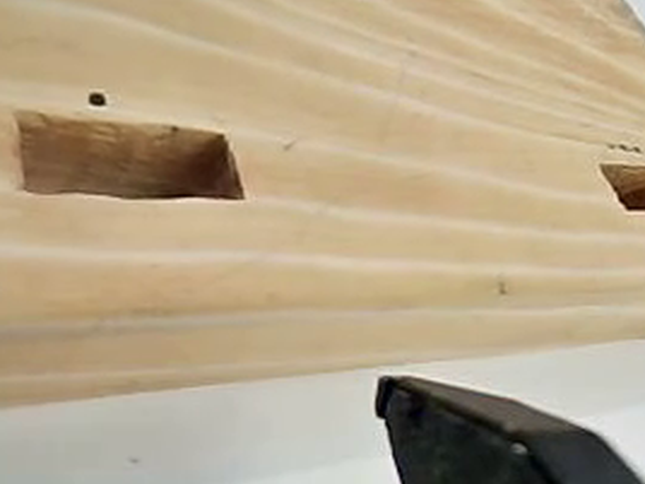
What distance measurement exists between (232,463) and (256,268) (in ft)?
0.13

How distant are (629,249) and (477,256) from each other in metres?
0.06

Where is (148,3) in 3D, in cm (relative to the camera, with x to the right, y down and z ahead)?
(-3.2, -4.3, 13.4)

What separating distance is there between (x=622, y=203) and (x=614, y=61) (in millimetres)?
50

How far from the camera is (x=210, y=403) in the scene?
136mm

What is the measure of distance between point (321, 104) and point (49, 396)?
0.251 feet

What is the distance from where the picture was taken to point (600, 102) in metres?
0.23

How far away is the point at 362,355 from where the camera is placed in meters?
0.15

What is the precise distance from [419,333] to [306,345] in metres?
0.03

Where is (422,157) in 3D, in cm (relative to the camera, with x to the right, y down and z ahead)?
(1.9, -1.7, 16.1)

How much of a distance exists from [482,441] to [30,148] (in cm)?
7.7

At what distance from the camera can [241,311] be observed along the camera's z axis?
115 mm

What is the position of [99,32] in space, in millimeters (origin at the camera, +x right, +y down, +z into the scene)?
(-38, -36, 123)

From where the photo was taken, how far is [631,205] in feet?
0.74

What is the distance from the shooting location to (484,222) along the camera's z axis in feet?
0.53

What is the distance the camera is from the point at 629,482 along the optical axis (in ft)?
0.23

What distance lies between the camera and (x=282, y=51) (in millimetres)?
151

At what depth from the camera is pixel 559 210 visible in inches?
7.27
